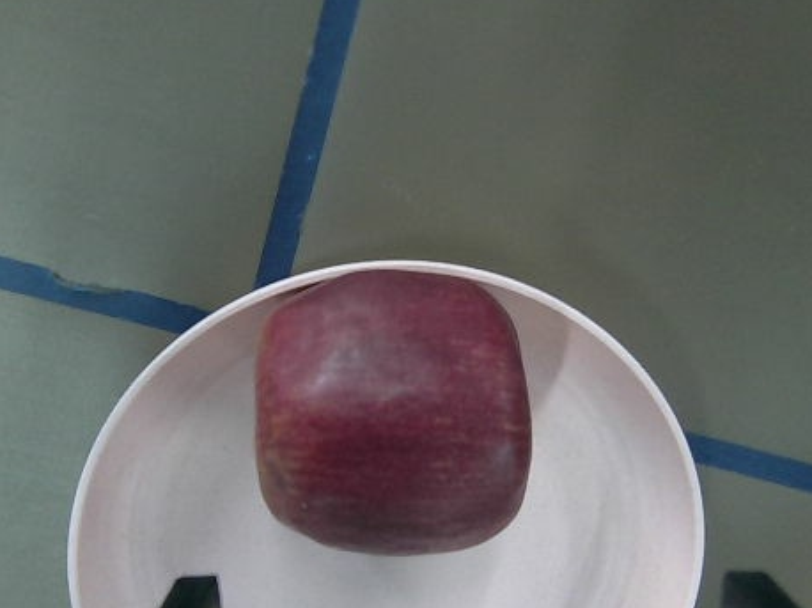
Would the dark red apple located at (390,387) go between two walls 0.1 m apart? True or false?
True.

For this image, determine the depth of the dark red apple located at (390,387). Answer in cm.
18.7

